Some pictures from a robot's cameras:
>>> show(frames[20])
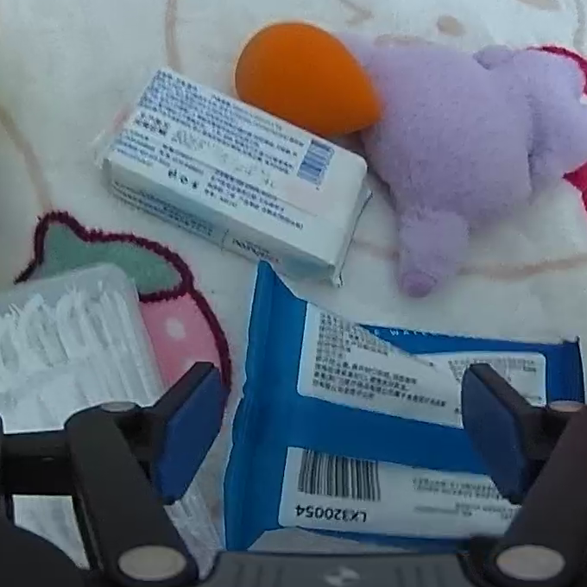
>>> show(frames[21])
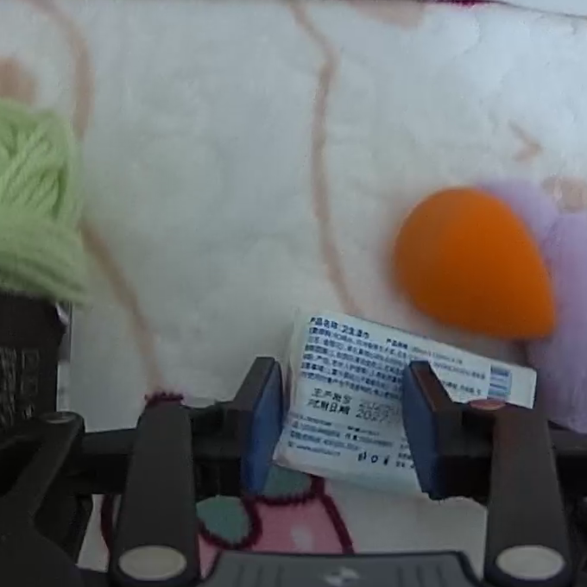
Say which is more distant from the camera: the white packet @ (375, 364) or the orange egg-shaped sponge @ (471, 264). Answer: The orange egg-shaped sponge.
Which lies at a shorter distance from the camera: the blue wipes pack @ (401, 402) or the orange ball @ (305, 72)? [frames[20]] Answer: The blue wipes pack.
